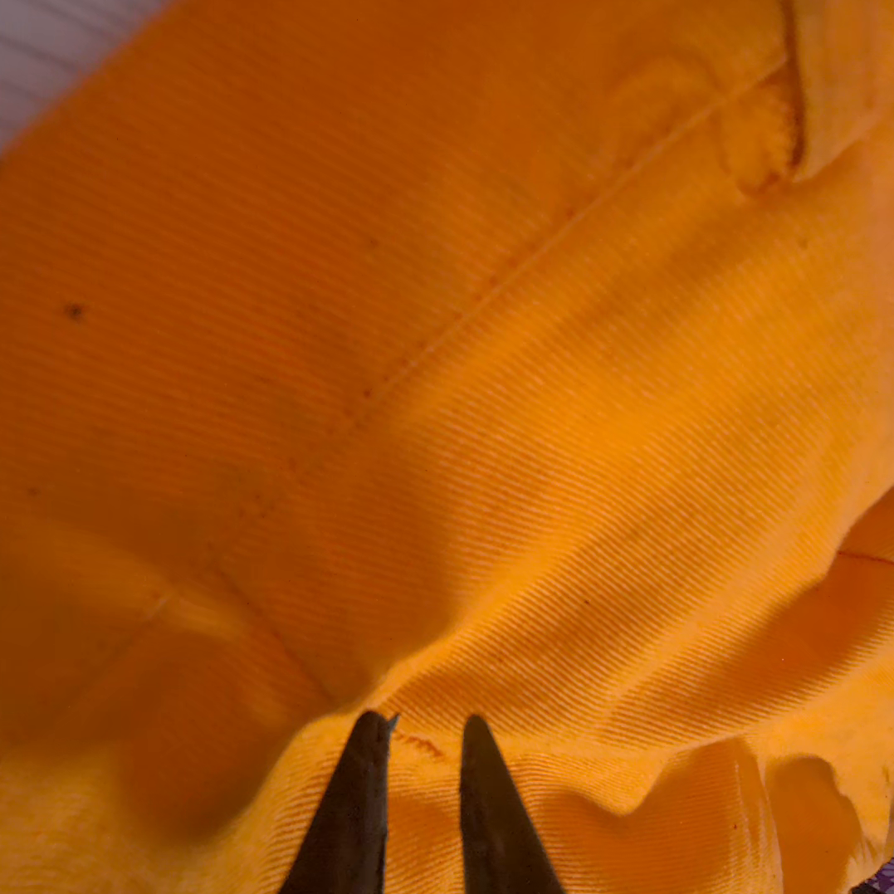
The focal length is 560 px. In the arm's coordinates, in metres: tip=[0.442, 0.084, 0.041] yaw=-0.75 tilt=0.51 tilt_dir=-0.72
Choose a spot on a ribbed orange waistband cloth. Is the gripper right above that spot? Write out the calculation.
Ribbed orange waistband cloth: at (412, 372)
Going straight down, the gripper lands at: (400, 699)
Gap right in the image ≈ 0.001 m
Gap up in the image ≈ 0.062 m
Image right, in the arm's axes = (cos(yaw), sin(yaw)) = (cos(-0.75), sin(-0.75)) = (0.732, -0.682)
Image up, in the arm's axes = (-sin(yaw), cos(yaw)) = (0.682, 0.732)
Move = gap right × image right + gap up × image up = 0.001 × (0.732, -0.682) + 0.062 × (0.682, 0.732) = (0.043, 0.045) m
New position = tip + move = (0.442, 0.084) + (0.043, 0.045) = (0.485, 0.129) m
Length of the move = √(0.043² + 0.045²) = 0.062 m
Lined up (within 0.02 m)? 0.062 ≥ 0.02, so no
